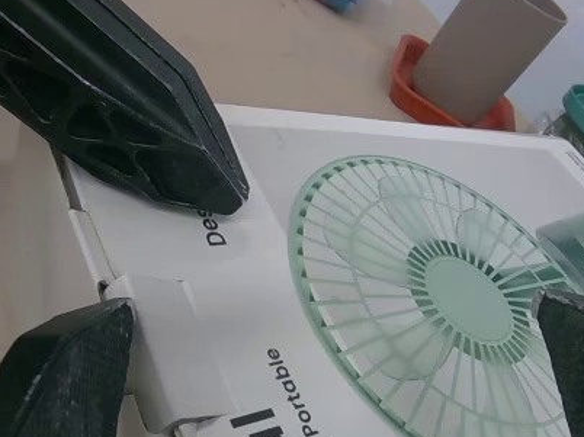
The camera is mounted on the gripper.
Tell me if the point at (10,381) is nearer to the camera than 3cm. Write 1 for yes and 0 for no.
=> 0
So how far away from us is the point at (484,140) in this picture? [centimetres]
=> That's 23.9cm.
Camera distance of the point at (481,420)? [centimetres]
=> It's about 13.3cm away.
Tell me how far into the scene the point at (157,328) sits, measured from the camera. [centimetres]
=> Somewhere near 10.7cm.
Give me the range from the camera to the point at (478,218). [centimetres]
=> Estimated at 19.5cm.
